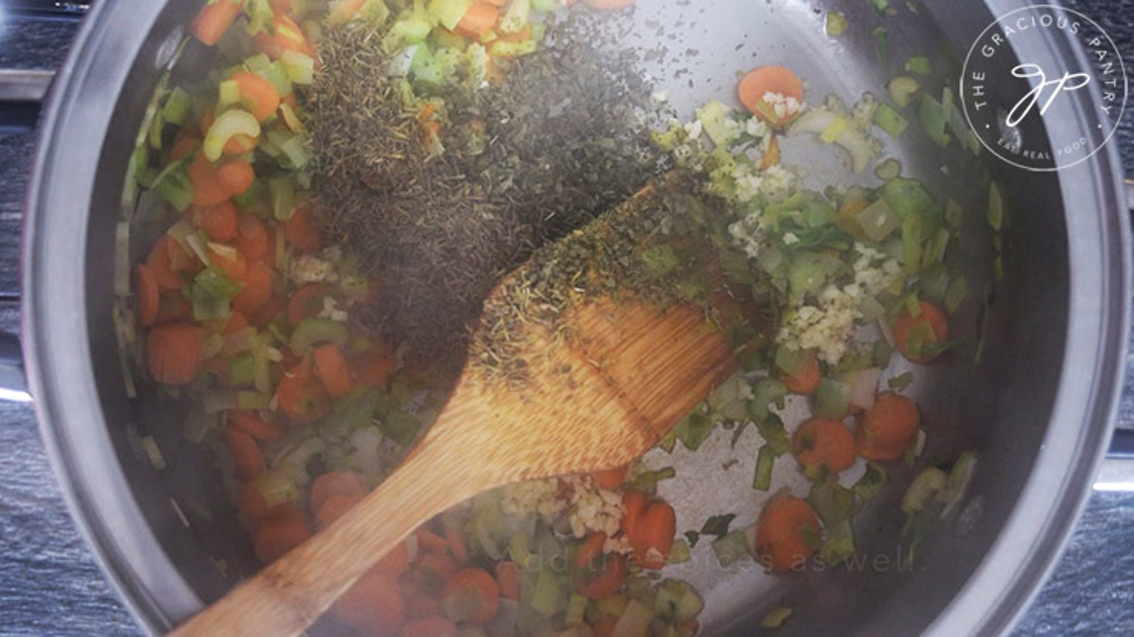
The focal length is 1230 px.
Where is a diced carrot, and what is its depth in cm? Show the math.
Pixel: (786, 534)
Edge pixels: (778, 571), (793, 497)
Apparent size = √((793 − 778)² + (571 − 497)²) = 76 px
Physical size ≈ 1.9 cm
Distance = focal length × physical size / apparent size = 1230 × 1.9 / 76 = 30.8 cm
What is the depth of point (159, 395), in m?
0.282
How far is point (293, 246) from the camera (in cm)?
30.0
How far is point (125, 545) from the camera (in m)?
0.247
